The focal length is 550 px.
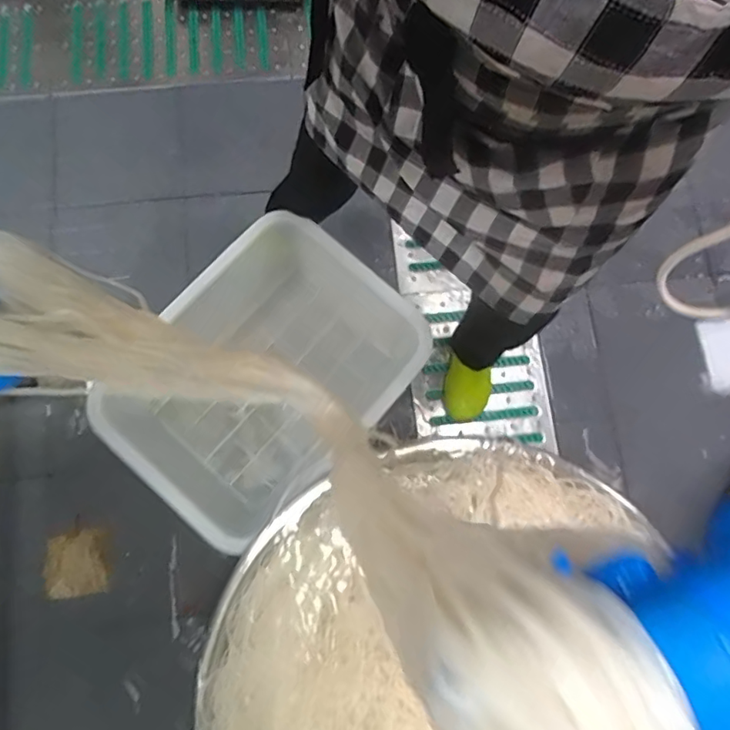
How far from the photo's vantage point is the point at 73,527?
3.700ft

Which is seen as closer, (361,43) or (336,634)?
(361,43)

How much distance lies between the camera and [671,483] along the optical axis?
1.183 metres

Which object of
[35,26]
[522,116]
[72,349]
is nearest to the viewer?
[72,349]

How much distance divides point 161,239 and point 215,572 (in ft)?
2.486

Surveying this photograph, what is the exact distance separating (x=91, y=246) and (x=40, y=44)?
68.9 cm

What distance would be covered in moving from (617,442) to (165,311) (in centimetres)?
97.2

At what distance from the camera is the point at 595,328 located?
1233mm

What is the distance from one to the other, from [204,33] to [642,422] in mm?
1417

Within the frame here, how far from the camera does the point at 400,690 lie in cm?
85.5

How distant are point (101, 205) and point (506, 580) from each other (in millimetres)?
1391

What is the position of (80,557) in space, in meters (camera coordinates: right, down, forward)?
(-0.567, 0.384, 1.106)

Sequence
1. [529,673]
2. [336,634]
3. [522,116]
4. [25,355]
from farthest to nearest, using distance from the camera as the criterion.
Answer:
[336,634], [522,116], [25,355], [529,673]

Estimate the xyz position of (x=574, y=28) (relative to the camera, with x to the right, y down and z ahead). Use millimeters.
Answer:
(88, -142, 232)

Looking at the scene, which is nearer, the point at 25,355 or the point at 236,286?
the point at 25,355

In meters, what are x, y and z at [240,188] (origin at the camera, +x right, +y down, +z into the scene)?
(-0.299, -0.425, 1.323)

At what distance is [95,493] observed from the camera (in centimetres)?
110.8

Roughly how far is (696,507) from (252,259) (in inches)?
42.77

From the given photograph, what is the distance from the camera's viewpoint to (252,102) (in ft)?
4.454

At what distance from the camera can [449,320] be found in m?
1.243

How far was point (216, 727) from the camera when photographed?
0.864 m

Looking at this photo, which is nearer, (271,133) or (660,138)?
(660,138)

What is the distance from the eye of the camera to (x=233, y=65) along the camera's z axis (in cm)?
135.7
